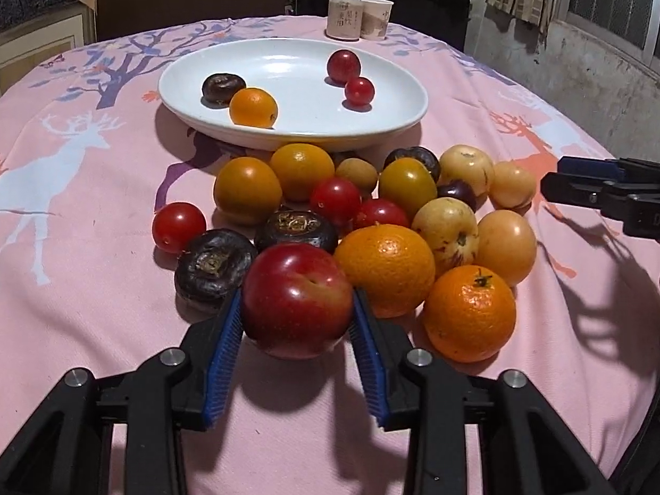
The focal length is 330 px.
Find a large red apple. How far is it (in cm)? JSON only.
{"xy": [298, 295], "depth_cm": 9.6}
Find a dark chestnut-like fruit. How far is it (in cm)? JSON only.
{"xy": [215, 262], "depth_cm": 14.4}
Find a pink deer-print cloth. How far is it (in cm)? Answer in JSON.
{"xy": [28, 271], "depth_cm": 14.2}
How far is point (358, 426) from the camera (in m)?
0.109
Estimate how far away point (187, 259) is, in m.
0.144
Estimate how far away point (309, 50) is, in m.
0.382
